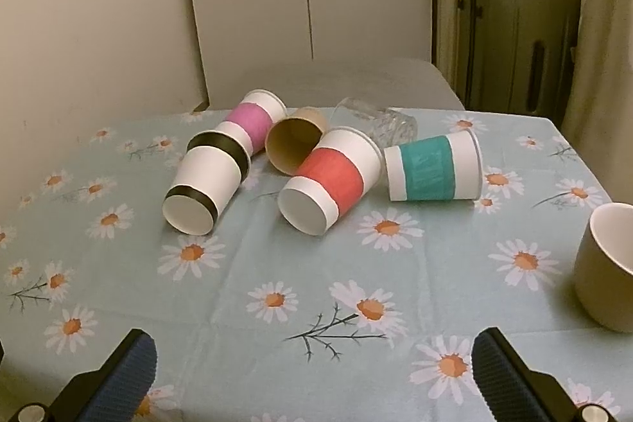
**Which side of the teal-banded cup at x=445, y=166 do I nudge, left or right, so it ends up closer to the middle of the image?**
right

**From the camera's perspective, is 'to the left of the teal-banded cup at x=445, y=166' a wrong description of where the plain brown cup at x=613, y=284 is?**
yes

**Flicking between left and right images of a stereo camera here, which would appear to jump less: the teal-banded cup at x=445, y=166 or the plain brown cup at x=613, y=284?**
the teal-banded cup

